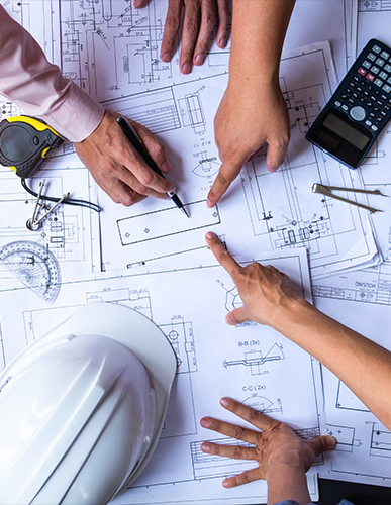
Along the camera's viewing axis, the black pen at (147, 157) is 0.59 meters out.
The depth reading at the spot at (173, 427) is 0.61 meters.
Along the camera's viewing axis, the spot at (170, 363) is 0.60 meters out.
